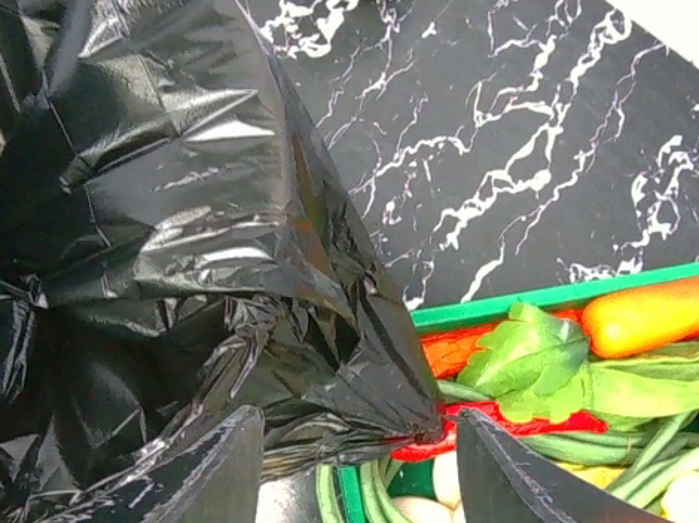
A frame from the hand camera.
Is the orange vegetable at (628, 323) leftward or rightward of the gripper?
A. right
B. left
A.
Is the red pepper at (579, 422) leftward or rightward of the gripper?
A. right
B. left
A.
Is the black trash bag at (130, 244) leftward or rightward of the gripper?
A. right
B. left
B.
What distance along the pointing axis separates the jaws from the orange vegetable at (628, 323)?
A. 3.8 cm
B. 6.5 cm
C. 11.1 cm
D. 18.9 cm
D.
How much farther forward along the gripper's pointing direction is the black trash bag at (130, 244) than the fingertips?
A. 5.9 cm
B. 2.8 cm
A.
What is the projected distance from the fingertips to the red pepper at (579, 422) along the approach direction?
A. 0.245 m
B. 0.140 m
B.
